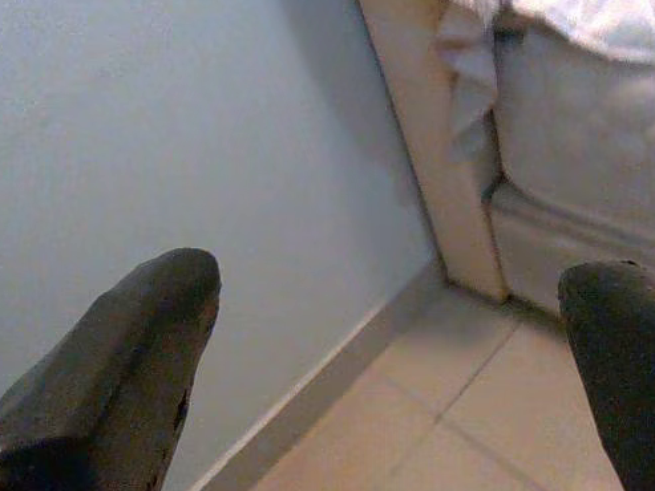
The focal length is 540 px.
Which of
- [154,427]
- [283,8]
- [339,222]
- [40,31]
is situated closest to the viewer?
[154,427]

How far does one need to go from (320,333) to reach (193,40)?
0.503 meters

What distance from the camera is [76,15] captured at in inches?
21.64

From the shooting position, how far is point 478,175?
813mm

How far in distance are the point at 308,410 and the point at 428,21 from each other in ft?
2.183

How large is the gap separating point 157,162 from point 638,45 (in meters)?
0.544

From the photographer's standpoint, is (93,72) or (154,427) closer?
(154,427)

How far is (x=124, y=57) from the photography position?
1.939 ft

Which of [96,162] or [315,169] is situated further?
[315,169]

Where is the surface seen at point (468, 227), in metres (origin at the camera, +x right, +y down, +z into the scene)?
(0.235, -0.030, 0.902)

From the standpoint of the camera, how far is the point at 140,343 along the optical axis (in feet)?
0.231

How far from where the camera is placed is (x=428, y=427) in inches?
35.55

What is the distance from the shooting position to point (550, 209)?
0.773 metres

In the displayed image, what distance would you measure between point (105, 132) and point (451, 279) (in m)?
0.712

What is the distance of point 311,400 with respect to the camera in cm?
96.0

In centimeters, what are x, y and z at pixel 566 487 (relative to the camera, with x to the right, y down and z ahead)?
(34.3, 34.7, 77.9)

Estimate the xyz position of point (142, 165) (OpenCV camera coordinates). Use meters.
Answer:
(-0.218, -0.095, 0.646)

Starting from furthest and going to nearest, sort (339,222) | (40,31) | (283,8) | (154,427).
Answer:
1. (339,222)
2. (283,8)
3. (40,31)
4. (154,427)

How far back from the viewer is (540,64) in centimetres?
61.6

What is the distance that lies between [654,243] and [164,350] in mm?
720

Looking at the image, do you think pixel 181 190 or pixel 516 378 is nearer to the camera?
pixel 181 190

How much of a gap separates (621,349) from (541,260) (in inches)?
32.19

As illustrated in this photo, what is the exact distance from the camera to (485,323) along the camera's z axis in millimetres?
984
